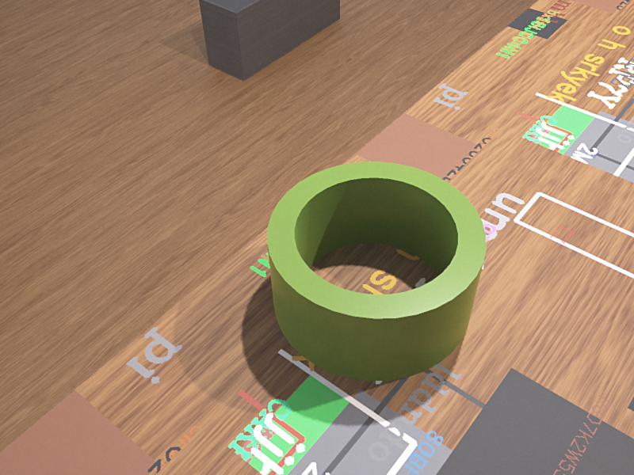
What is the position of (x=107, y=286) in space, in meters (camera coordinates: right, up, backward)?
(-0.469, -0.109, -1.491)

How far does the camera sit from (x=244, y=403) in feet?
0.99

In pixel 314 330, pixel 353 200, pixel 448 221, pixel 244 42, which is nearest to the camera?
pixel 314 330

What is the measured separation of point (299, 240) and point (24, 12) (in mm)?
2451

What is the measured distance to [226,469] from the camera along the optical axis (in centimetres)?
28.2

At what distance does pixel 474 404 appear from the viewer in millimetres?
300

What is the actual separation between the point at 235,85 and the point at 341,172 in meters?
1.77

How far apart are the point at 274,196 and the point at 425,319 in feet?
4.66

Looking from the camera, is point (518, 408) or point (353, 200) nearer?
point (518, 408)

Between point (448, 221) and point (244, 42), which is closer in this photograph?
point (448, 221)

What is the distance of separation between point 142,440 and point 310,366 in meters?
0.08

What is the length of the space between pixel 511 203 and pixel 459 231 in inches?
3.82

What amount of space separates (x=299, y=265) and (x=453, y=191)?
0.290ft

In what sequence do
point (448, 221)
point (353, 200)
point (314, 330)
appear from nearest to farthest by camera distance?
point (314, 330)
point (448, 221)
point (353, 200)

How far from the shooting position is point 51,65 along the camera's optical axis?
214.1 centimetres

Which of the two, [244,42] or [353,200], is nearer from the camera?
[353,200]

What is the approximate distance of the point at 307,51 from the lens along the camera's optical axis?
2167 millimetres

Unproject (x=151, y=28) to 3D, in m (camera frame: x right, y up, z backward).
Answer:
(-0.570, 0.723, -2.295)

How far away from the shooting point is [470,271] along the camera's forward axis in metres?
0.29

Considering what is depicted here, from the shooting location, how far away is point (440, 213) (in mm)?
328

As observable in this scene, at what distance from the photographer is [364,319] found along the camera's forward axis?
27.7 centimetres

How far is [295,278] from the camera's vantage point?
0.29 meters

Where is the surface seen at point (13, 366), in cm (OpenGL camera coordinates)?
(-61.6, -26.1, -134.9)
